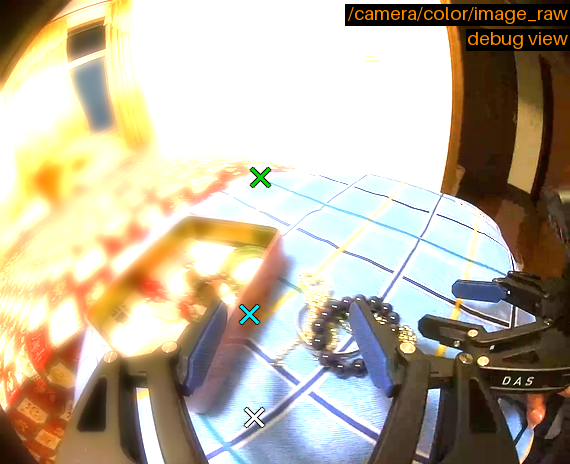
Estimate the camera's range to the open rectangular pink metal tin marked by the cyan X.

0.18 metres

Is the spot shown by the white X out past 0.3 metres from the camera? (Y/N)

N

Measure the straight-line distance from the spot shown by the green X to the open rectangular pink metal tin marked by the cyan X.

0.32 metres

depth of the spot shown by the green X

0.43 metres

